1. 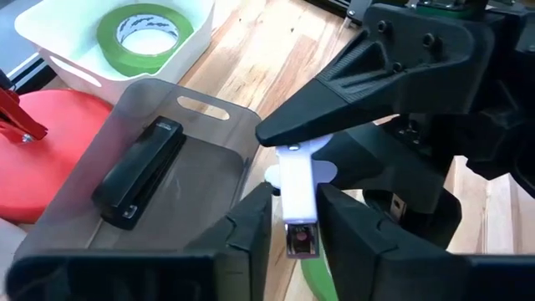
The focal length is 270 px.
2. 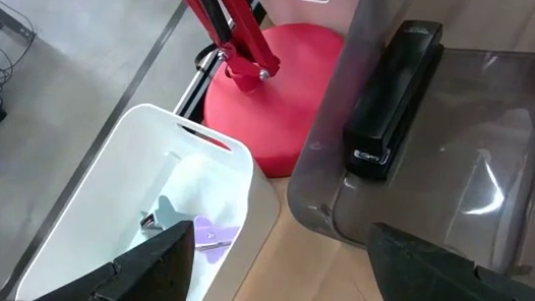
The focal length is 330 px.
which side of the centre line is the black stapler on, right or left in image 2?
Right.
